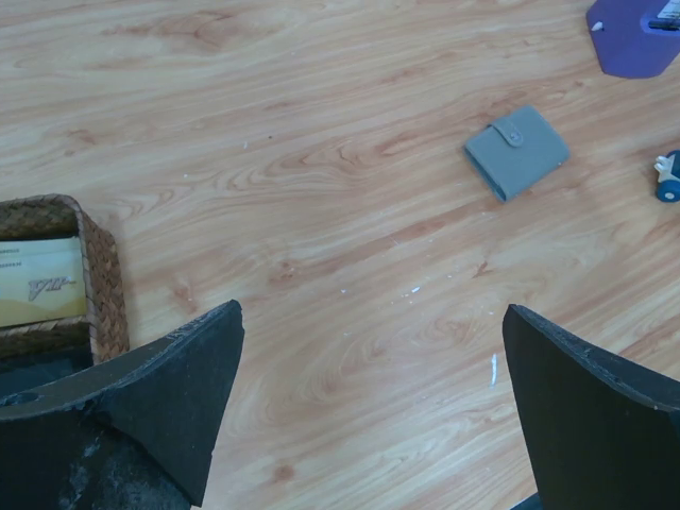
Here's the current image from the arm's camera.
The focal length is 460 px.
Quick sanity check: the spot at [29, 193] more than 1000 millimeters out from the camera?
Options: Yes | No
No
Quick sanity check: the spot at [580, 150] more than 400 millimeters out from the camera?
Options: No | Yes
Yes
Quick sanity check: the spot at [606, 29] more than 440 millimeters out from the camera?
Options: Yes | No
Yes
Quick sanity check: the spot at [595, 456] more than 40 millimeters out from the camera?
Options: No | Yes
Yes
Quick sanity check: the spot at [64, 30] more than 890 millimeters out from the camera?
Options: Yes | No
No
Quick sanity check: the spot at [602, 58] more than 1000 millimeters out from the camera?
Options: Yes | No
No
